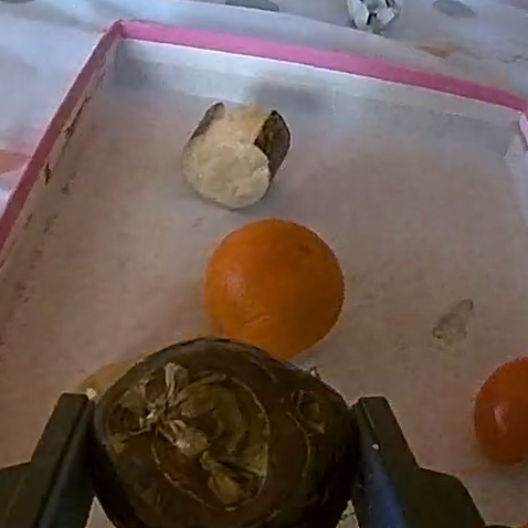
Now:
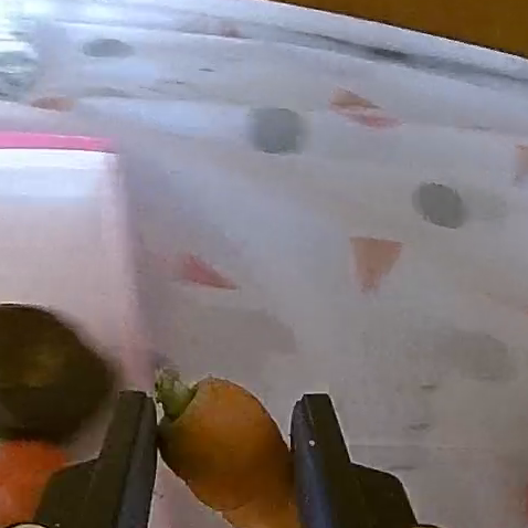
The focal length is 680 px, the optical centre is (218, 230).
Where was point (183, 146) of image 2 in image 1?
out of view
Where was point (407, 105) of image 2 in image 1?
out of view
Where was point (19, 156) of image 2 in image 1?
[434, 97]
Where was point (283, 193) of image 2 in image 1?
out of view
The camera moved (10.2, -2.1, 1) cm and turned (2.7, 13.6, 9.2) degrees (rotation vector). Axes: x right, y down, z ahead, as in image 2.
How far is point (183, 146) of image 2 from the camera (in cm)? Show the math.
Same point in image 1: out of view, so can't triangulate
Estimated depth ≈ 34.1 cm
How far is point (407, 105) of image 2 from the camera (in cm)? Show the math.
Same point in image 1: out of view, so can't triangulate
Estimated depth ≈ 43.0 cm
